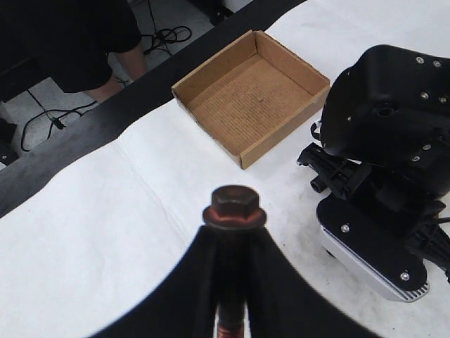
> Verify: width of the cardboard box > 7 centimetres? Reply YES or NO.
YES
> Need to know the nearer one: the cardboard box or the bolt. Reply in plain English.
The bolt sits closer.
